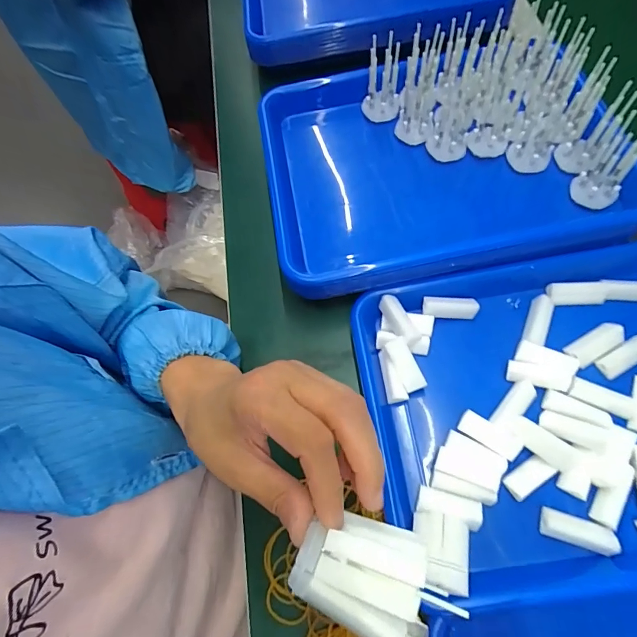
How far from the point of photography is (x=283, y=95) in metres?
0.434

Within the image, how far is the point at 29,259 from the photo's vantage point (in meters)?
0.257

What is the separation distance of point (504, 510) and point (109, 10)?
1017 millimetres

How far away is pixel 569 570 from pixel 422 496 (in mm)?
105

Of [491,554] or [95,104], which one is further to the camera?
[95,104]

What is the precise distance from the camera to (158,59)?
974 mm

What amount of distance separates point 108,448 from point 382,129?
0.395 meters

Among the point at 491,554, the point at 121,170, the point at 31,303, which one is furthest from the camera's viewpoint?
the point at 121,170

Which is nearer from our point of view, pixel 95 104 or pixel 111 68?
pixel 111 68

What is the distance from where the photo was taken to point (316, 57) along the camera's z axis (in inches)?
19.70

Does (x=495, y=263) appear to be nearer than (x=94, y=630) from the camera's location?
No

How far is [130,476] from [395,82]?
1.419 ft

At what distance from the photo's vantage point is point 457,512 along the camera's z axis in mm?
282

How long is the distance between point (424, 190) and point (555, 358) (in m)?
0.209

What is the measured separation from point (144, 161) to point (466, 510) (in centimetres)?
106.6

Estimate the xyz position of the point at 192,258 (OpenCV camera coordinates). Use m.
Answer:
(-0.293, -0.139, 0.929)

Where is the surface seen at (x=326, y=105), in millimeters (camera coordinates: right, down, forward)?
(9, -238, 446)

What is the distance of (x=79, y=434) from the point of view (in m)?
0.214

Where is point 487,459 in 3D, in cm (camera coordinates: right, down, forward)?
(12.9, 10.7, 29.5)

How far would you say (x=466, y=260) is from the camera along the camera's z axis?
1.108ft

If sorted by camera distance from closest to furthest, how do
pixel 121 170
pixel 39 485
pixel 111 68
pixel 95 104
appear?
pixel 39 485, pixel 111 68, pixel 95 104, pixel 121 170

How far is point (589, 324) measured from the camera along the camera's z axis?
0.339 metres

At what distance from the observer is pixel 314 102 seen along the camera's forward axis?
442 mm
